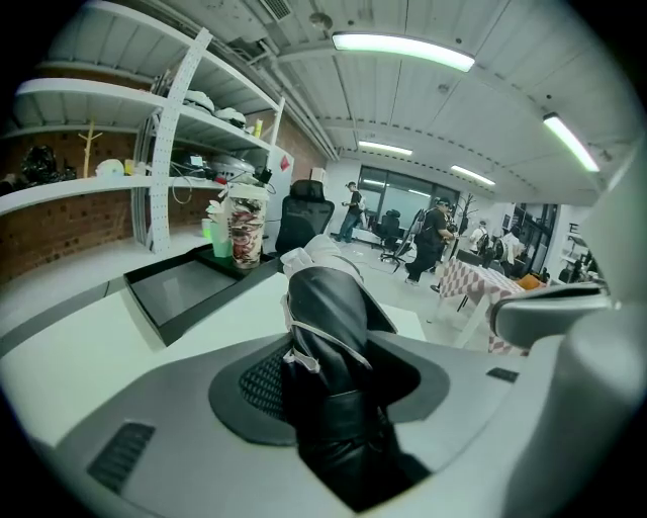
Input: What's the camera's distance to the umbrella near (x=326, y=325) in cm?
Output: 9.1 cm
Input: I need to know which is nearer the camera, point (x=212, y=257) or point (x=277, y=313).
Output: Point (x=277, y=313)
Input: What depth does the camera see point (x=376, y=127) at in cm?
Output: 249.5 cm
